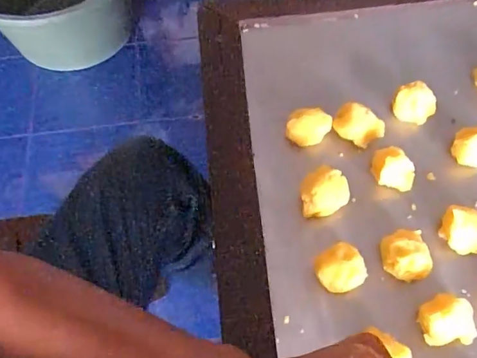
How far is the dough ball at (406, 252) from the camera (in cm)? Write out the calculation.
Edge pixels: (380, 256), (431, 256)
Actual span ≈ 3.5 cm
Span in the image = 431 − 380 = 51 px
Focal length ≈ 470 px
Distance = focal length × actual span / span in the image = 470 × 3.5 / 51 = 32.3 cm
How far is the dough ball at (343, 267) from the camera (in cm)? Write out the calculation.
Edge pixels: (318, 281), (362, 256)
Actual span ≈ 3.4 cm
Span in the image = √((362 − 318)² + (281 − 256)²) = 51 px
Distance = focal length × actual span / span in the image = 470 × 3.4 / 51 = 31.3 cm
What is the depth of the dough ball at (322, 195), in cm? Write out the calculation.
Edge pixels: (324, 165), (324, 217)
Actual span ≈ 3.8 cm
Span in the image = 217 − 165 = 52 px
Distance = focal length × actual span / span in the image = 470 × 3.8 / 52 = 34.3 cm
